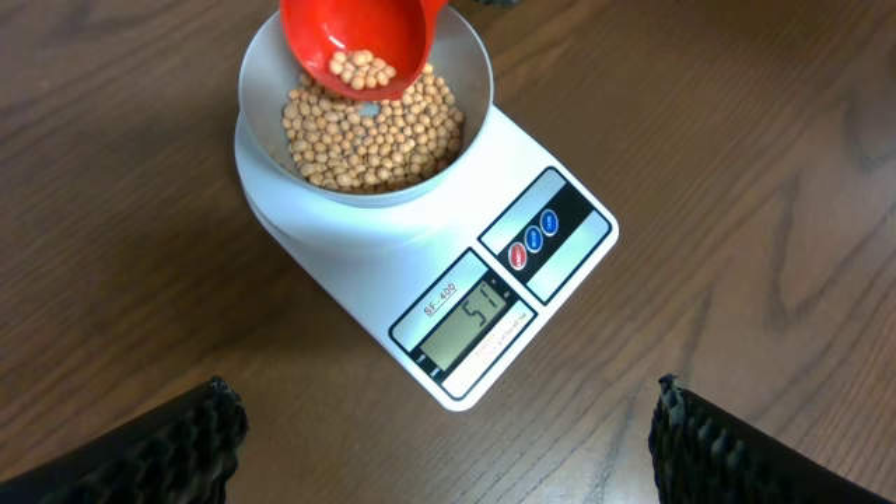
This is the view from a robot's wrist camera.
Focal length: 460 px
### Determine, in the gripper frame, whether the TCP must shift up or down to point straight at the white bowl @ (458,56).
Up

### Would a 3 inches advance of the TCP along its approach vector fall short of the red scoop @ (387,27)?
Yep

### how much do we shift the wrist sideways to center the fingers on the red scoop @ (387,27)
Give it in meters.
0.028 meters to the left

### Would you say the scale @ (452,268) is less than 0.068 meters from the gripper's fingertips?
Nope

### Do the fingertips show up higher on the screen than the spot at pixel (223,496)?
Yep

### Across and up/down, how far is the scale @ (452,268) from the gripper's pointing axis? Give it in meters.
0.001 meters to the right and 0.049 meters down

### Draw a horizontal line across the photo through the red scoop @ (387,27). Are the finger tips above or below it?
Below

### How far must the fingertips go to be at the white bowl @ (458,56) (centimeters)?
20.0 centimeters

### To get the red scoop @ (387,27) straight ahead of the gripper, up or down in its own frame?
Up

